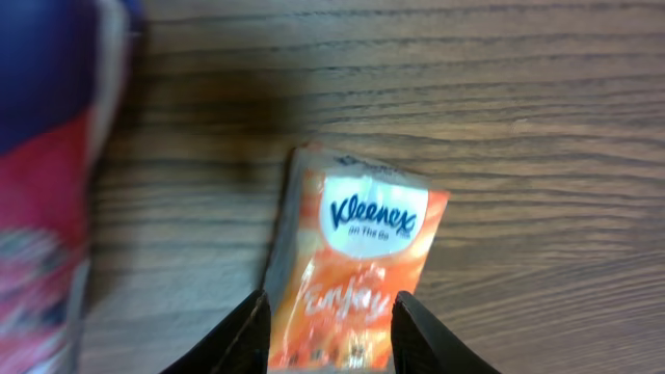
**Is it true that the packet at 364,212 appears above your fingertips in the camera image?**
Yes.

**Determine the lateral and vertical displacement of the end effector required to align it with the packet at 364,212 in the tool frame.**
Right by 1.1 cm; up by 2.1 cm.

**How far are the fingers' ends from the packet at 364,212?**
3.0 cm.

